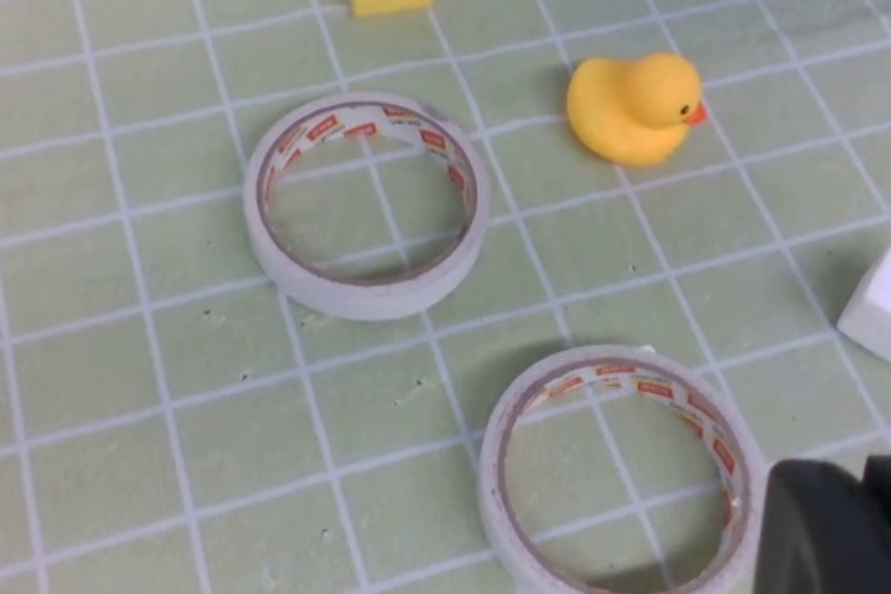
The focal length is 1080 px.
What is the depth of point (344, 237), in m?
0.46
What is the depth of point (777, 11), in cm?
54.5
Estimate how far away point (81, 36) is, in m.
0.50
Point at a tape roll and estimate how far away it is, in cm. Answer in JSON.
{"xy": [365, 113], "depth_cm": 47.5}
